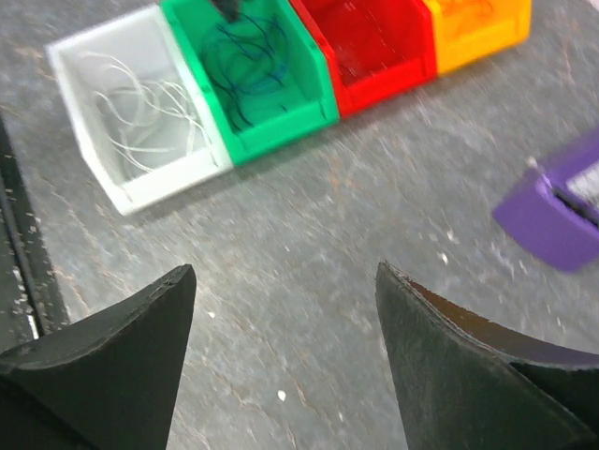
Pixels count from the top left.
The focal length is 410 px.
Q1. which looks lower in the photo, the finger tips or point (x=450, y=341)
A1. Point (x=450, y=341).

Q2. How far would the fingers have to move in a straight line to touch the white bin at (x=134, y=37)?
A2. 38.0 centimetres.

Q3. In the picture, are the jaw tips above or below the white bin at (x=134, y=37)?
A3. Below.

